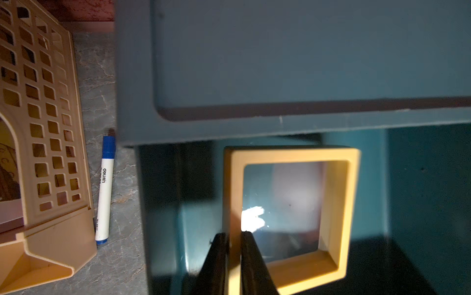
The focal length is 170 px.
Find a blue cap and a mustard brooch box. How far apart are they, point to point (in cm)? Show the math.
Blue cap: pixel (108, 147), depth ~ 24.3 cm
Mustard brooch box: pixel (341, 204), depth ~ 11.4 cm
Gap across the image ~ 26.1 cm
Depth gap = 24.3 - 11.4 = 12.9 cm
Straight-line distance = sqrt(gap across the image**2 + depth gap**2) = sqrt(26.1**2 + 12.9**2) = 29.1 cm
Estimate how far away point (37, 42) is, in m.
0.202
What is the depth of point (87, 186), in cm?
24.3
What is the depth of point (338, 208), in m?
0.117
